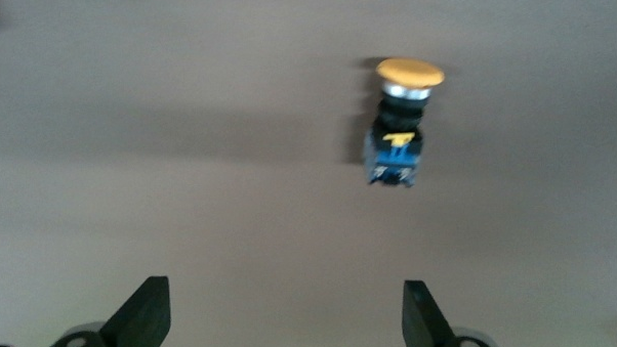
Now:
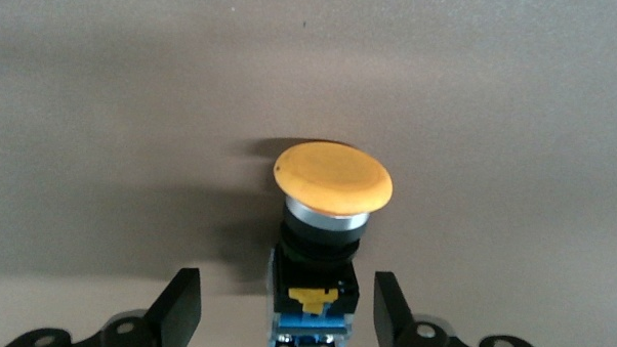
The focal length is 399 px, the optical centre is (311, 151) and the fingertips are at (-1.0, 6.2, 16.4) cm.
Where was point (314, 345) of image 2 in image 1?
[395, 179]
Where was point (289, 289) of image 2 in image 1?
[383, 136]
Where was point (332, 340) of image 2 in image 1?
[406, 176]
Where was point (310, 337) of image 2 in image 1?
[393, 172]
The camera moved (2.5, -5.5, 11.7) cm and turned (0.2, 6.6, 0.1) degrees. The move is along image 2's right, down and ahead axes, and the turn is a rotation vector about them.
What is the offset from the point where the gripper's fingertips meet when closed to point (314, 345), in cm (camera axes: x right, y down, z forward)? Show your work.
In image 1: (395, 179)
Lens distortion: small
Without the rotation = (395, 179) rotated by (-0.2, -6.6, -0.1) degrees = (348, 180)
Disparity in y = 180 - 345 = -165 px
Pixels from centre = 180 - 151 = 29 px
Depth = (focal length * move down - pixels from centre * move ahead) / disparity = (399 * (-5.5) - 29 * 11.7) / (-165) = (-2194.5 - 339.3) / (-165) = -2533.8 / (-165) = 15.4 cm
Right of the camera = (x - centre x) * depth / focal length = (314 - 311) * 15.4 / 399 = 0.1 cm
Down from the camera = (y - centre y) * depth / focal length = (345 - 151) * 15.4 / 399 = 7.5 cm
From the fingertips = (right, down, depth) - fingertips = (0.1, 7.5, 15.4) - (-1.0, 6.2, 16.4) = (1.1, 1.3, -1.0) cm
Between the fingers? maybe
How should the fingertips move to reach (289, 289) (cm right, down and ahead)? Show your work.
In image 1: (383, 136)
Lens distortion: small
Without the rotation = (383, 136) rotated by (-0.2, -6.6, -0.1) degrees = (336, 138)
Disparity in y = 138 - 289 = -151 px
Pixels from centre = 138 - 151 = -13 px
Depth = (focal length * move down - pixels from centre * move ahead) / disparity = (399 * (-5.5) - (-13) * 11.7) / (-151) = (-2194.5 - (-152.1)) / (-151) = -2042.4 / (-151) = 13.5 cm
Right of the camera = (x - centre x) * depth / focal length = (289 - 311) * 13.5 / 399 = -0.7 cm
Down from the camera = (y - centre y) * depth / focal length = (289 - 151) * 13.5 / 399 = 4.7 cm
From the fingertips = (right, down, depth) - fingertips = (-0.7, 4.7, 13.5) - (-1.0, 6.2, 16.4) = (0.3, -1.5, -2.9) cm
Between the fingers? maybe
